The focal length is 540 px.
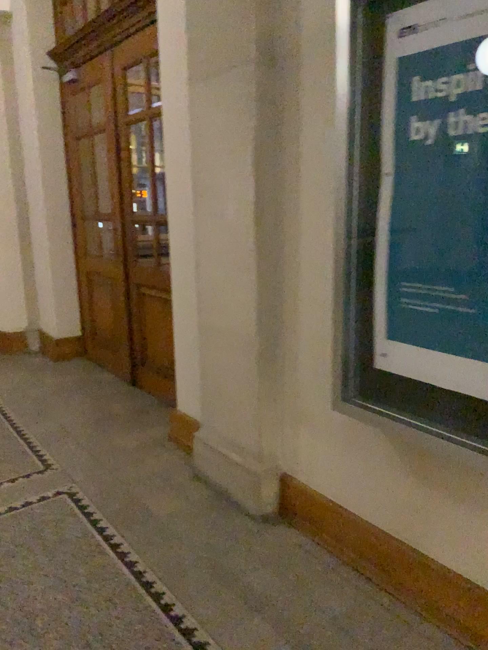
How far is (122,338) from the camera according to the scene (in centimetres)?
459

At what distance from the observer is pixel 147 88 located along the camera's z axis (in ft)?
12.5

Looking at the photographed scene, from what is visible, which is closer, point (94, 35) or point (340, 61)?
point (340, 61)

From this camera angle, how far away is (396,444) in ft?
6.68

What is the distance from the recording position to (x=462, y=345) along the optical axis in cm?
169

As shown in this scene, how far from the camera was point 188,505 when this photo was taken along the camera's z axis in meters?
2.76

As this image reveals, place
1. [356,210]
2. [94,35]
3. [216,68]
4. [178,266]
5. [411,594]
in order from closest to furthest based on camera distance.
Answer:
[356,210], [411,594], [216,68], [178,266], [94,35]

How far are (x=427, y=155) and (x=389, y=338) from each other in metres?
0.62

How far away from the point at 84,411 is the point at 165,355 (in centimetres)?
72

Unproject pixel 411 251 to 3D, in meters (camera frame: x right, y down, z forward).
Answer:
(0.55, -0.22, 1.78)

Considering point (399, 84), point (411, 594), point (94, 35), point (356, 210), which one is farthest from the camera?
point (94, 35)

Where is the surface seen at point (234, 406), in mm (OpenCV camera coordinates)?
(-46, 443, 2715)

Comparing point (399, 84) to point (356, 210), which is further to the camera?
point (356, 210)

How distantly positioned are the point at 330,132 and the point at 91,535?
2040 mm

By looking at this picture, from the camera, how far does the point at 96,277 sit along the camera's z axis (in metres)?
4.92

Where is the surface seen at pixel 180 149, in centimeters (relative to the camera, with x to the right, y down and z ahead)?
(-33, -88, 285)

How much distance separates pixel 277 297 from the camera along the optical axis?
2408 millimetres

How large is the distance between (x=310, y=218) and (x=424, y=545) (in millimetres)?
1357

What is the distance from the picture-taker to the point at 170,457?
3.29 m

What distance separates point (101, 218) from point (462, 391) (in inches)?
143

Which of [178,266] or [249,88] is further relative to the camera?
[178,266]

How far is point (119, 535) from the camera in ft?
8.22

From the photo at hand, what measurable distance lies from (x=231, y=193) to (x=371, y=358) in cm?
102
